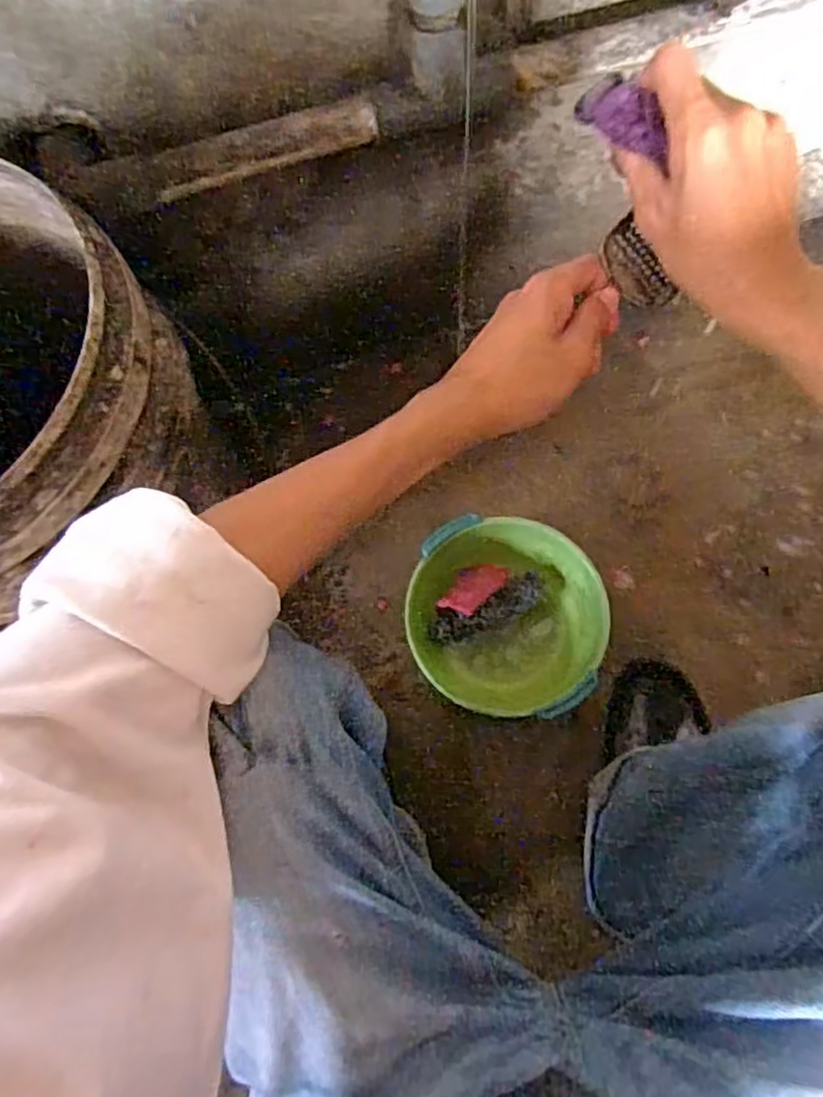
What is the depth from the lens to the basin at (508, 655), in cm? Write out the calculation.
Opposite edges: (403, 616), (611, 616)
True size across the view: about 23.0 cm
Size in the image = 611 - 403 = 208 px
Focal length: about 690 px
Distance from the camera = focal length * true size / size in the image = 690 * 23.0 / 208 = 76.3 cm
